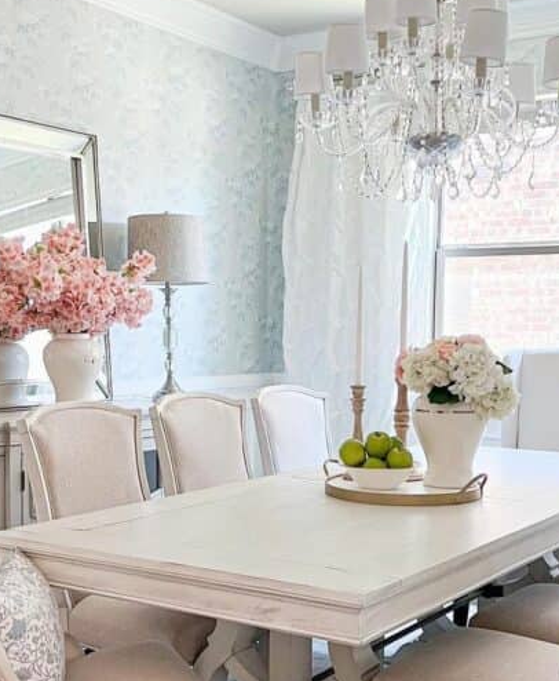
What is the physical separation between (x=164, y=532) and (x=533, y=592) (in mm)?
1121

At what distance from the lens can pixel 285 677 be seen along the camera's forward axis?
8.14 feet

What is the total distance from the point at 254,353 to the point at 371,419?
71cm

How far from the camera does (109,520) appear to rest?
2.49 metres

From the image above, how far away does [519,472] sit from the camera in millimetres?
3342

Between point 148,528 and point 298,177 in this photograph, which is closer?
point 148,528

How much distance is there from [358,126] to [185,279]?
938 millimetres

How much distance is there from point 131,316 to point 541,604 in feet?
6.24

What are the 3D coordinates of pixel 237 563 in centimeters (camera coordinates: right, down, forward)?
(-8, 43, 203)

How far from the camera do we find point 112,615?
2.79m

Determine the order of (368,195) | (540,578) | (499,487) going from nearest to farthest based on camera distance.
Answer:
(499,487), (540,578), (368,195)

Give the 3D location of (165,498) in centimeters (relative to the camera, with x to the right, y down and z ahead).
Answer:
(-30, 42, 282)

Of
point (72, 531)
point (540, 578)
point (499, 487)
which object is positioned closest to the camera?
point (72, 531)

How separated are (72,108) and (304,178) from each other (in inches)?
53.4

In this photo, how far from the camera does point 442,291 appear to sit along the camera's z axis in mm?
5186

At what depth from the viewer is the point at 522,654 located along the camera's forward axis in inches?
89.7

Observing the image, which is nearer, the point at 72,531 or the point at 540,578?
the point at 72,531

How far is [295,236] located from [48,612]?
11.3 feet

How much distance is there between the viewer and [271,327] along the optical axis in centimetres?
550

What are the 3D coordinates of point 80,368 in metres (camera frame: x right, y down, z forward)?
(-0.70, 0.10, 3.75)

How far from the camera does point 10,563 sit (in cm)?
220

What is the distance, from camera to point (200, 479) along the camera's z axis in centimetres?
324

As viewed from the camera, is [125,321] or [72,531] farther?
[125,321]
